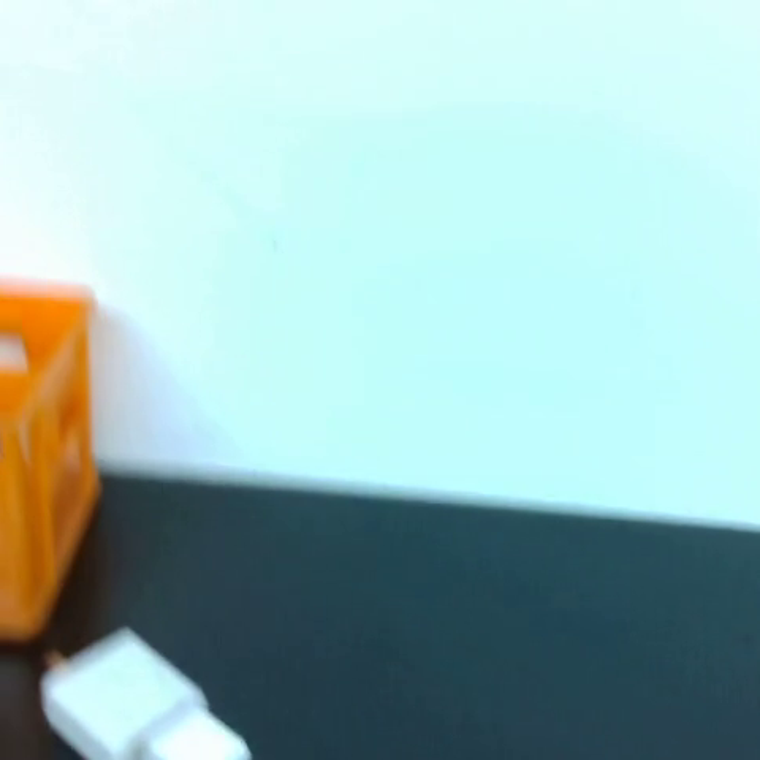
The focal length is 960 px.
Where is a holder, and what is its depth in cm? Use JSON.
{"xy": [37, 459], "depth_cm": 44.6}
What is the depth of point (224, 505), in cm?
57.9
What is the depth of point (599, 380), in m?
0.583
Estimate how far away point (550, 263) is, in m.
0.543
